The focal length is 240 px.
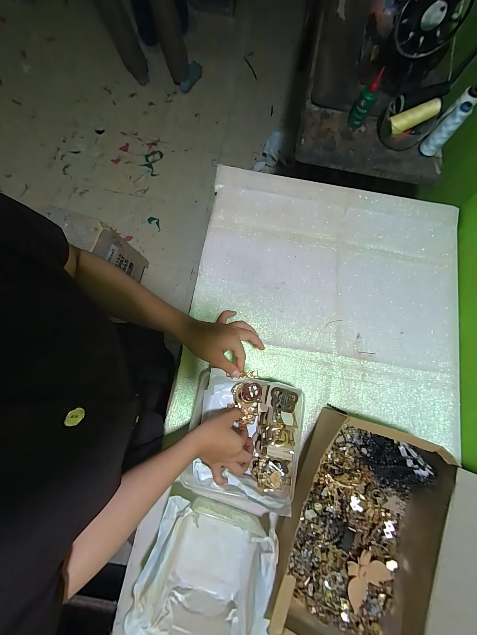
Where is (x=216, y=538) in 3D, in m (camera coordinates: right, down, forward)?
(-0.041, 0.407, 0.434)

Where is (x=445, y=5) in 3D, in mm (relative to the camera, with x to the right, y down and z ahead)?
(394, -594, 449)

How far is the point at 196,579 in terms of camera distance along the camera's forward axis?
0.416m

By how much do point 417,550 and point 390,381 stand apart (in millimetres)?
276

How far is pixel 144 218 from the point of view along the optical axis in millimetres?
1381

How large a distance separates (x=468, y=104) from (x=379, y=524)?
86.6 cm

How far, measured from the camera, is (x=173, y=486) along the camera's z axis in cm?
45.1

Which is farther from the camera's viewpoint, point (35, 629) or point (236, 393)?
point (236, 393)

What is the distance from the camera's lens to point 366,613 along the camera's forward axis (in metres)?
0.379

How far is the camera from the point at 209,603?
0.401 meters

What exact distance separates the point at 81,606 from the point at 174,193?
73.78 inches

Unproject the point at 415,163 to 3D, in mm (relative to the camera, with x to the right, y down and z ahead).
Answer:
(455, -398, 608)

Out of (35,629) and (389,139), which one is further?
(389,139)

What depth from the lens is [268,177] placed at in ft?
1.936

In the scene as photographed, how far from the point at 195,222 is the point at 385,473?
1373mm

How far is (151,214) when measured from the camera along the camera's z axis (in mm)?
1394

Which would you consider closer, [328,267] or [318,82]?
[328,267]

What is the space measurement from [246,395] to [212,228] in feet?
1.275

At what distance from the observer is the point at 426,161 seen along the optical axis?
0.608m

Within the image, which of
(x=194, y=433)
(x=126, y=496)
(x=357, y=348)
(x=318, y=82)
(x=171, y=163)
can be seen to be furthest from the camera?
(x=171, y=163)

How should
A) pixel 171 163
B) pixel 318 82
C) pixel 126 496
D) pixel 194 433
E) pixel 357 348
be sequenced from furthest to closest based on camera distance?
pixel 171 163
pixel 318 82
pixel 357 348
pixel 194 433
pixel 126 496

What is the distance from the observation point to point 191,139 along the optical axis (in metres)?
1.478

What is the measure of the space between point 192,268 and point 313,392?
100.3cm
